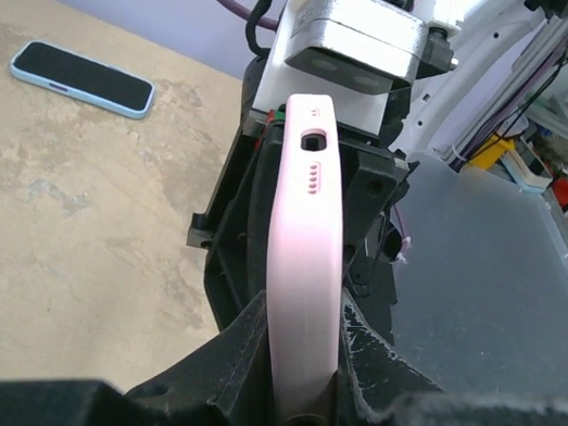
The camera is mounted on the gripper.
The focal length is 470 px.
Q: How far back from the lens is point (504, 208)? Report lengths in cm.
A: approximately 86.0 cm
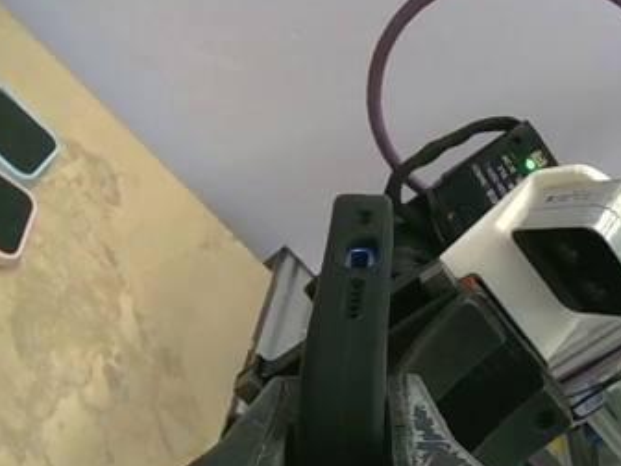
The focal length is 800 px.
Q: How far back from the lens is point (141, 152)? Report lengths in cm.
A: approximately 76.6 cm
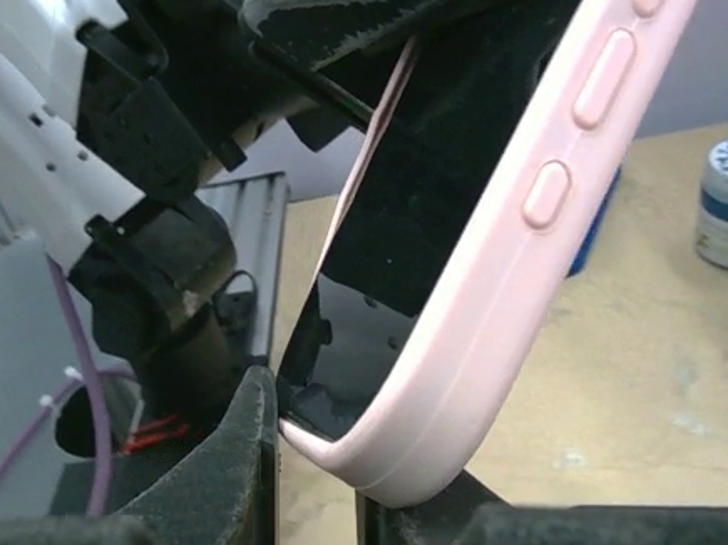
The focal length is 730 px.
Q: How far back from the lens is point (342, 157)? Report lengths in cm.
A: approximately 70.3 cm
